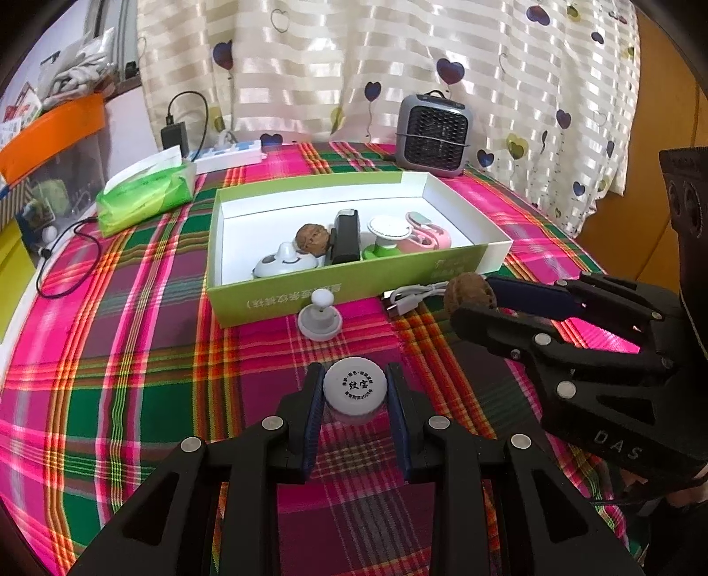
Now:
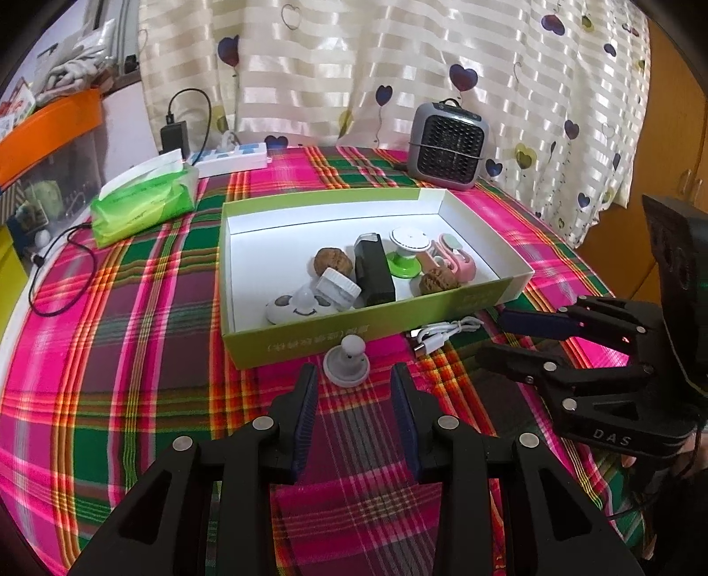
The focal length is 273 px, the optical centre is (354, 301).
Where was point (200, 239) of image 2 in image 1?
[196, 224]
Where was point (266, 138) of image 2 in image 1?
[261, 136]
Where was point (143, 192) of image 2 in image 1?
[144, 185]
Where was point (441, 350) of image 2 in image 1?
[416, 312]
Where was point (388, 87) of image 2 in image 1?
[377, 83]
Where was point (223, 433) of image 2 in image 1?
[203, 385]
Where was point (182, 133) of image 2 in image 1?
[181, 133]
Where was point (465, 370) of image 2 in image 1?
[440, 331]
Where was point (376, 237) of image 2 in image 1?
[354, 212]
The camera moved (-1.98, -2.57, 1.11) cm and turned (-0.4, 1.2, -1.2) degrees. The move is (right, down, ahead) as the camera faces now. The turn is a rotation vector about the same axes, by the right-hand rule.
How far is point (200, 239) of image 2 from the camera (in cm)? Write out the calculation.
Same point in image 1: (196, 224)
Lens distortion: too large to triangulate
Depth ≈ 23.0 cm
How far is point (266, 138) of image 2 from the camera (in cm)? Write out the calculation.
Same point in image 1: (261, 136)
Lens distortion: too large to triangulate
Depth ≈ 42.6 cm
